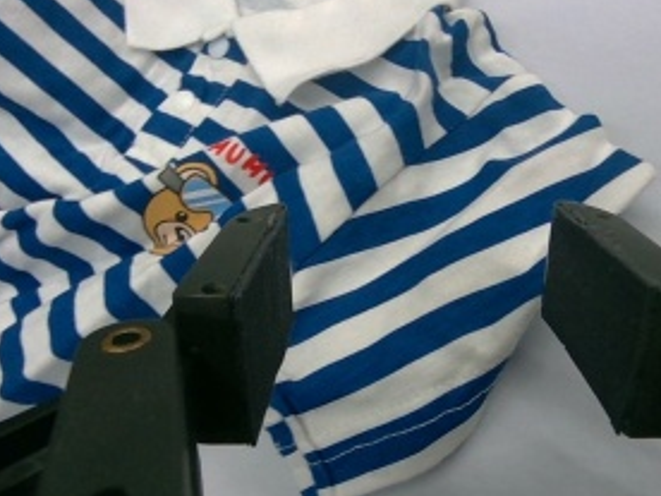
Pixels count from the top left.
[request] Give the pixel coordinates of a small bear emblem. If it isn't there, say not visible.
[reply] <180, 202>
